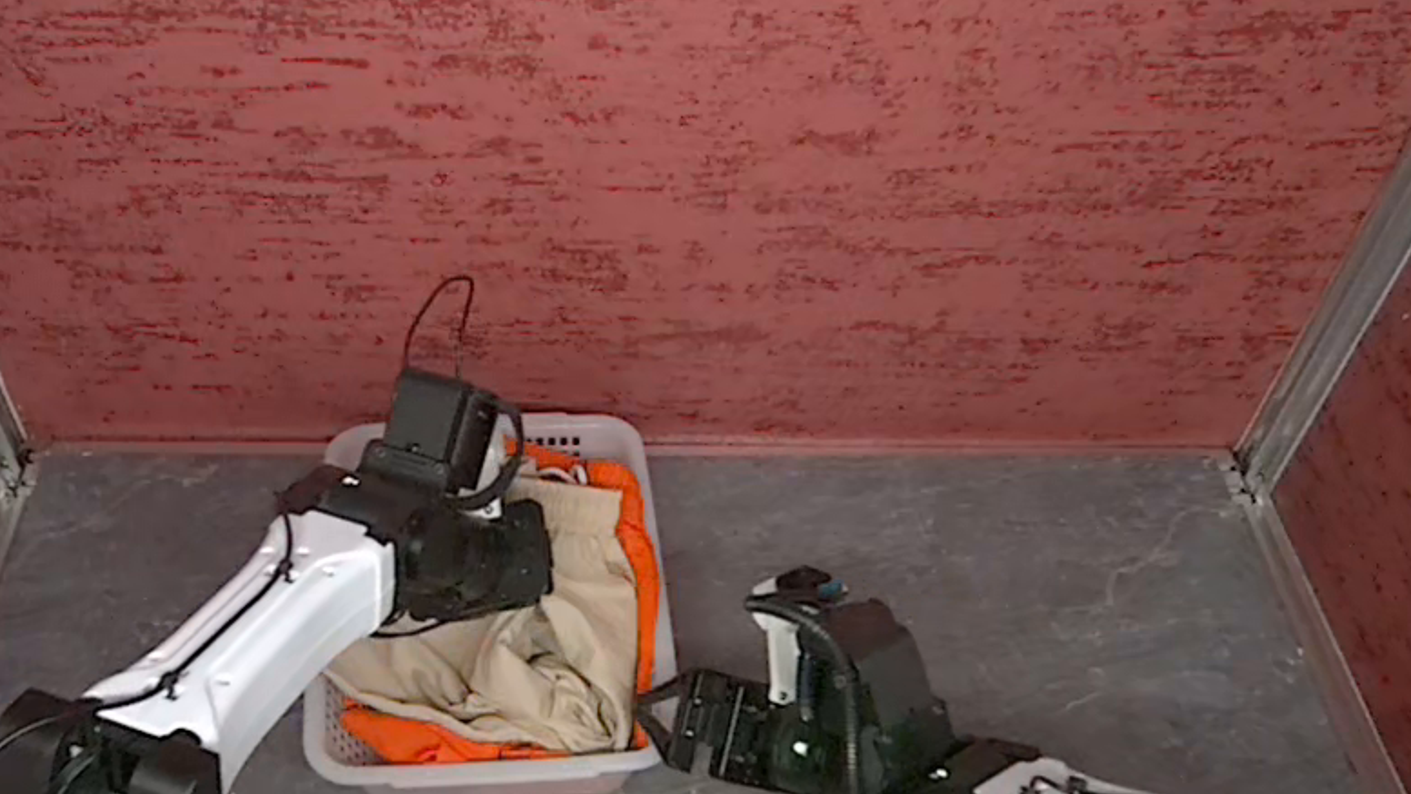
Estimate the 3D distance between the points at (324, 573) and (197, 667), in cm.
9.1
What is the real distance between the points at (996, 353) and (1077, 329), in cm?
7.2
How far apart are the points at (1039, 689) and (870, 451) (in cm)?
30.3
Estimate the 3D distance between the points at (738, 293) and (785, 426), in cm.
17.2
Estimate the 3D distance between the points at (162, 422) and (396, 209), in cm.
35.1
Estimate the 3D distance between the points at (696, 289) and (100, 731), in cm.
72.4
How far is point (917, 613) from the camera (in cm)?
113.2
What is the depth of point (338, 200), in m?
1.062
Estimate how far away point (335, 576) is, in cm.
64.2
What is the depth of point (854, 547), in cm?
117.4
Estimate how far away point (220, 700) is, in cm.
55.9
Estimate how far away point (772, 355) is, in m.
1.182
